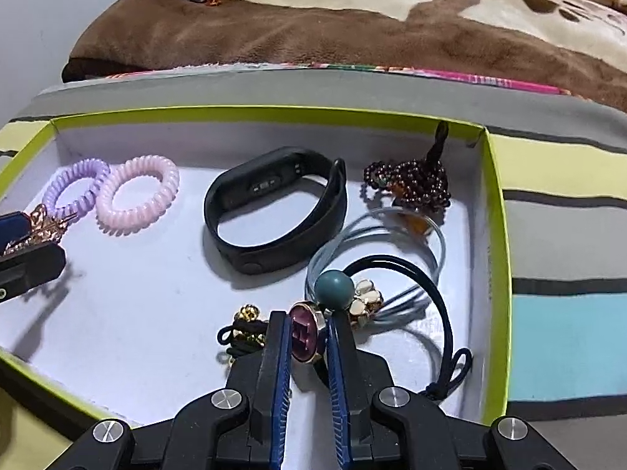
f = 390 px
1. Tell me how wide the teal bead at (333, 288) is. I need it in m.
0.013 m
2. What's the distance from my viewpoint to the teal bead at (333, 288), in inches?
4.8 in
